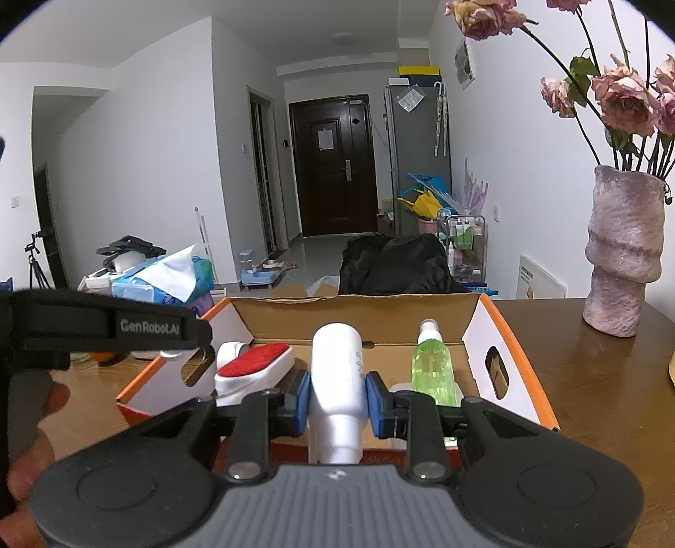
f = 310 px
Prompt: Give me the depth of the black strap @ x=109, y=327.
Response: I'd estimate 8.5 cm.

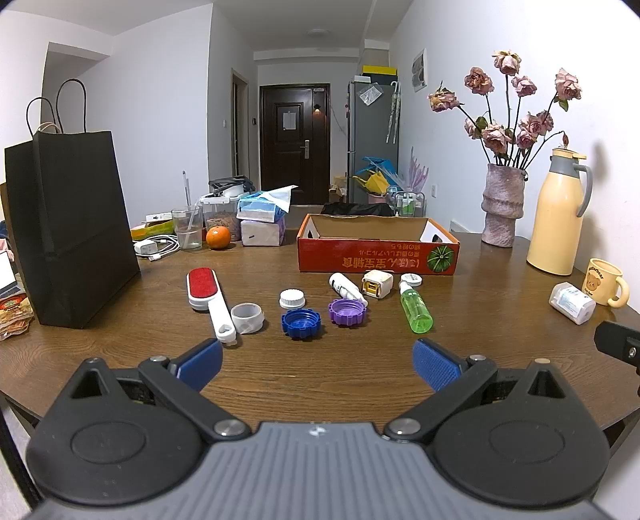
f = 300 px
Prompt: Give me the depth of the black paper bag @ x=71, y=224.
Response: I'd estimate 37.2 cm.

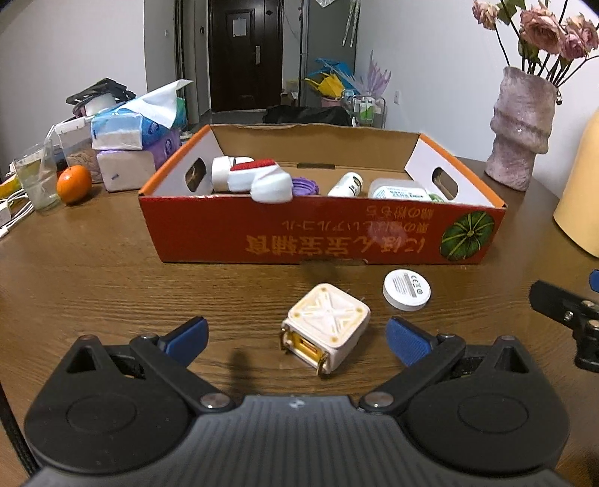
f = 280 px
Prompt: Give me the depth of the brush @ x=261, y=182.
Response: I'd estimate 16.0 cm.

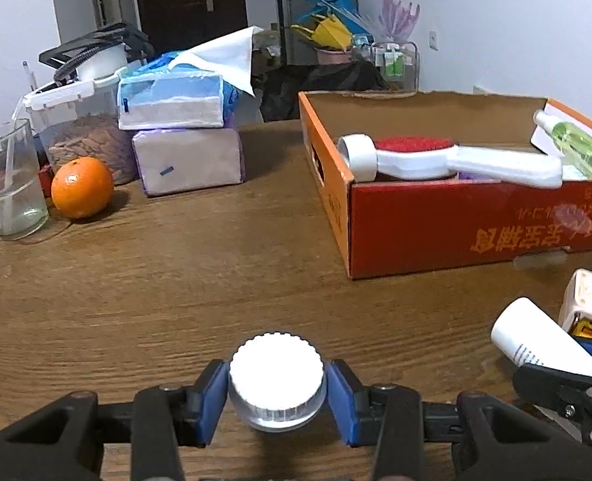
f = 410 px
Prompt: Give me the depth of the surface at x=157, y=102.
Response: I'd estimate 34.3 cm.

